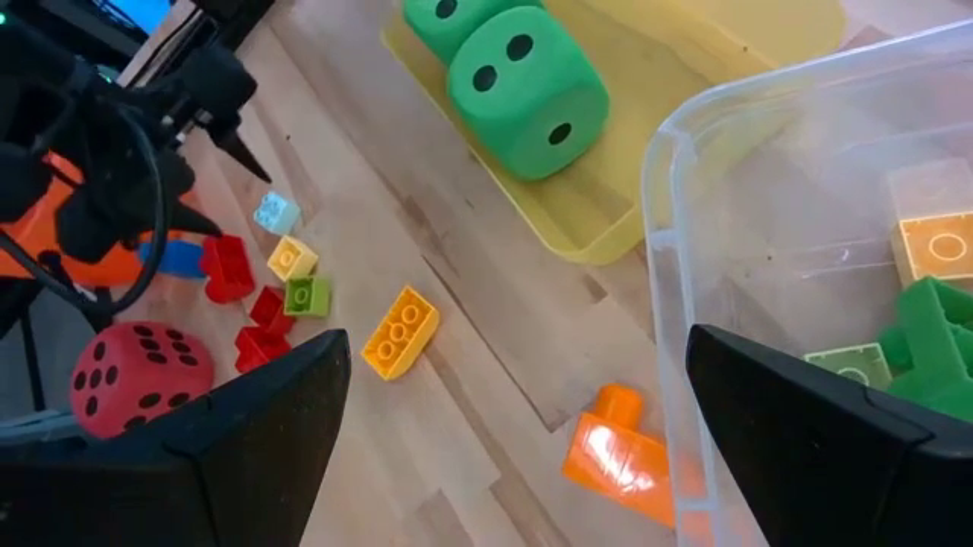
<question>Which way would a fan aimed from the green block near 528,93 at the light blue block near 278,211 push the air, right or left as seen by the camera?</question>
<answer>Left</answer>
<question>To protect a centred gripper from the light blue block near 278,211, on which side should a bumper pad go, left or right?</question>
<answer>Left</answer>
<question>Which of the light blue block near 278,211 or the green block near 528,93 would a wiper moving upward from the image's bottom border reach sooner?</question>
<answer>The light blue block</answer>
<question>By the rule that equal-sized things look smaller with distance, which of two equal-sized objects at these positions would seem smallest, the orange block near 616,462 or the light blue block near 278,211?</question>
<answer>The light blue block</answer>
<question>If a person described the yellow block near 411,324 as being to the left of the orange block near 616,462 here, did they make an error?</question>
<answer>No</answer>
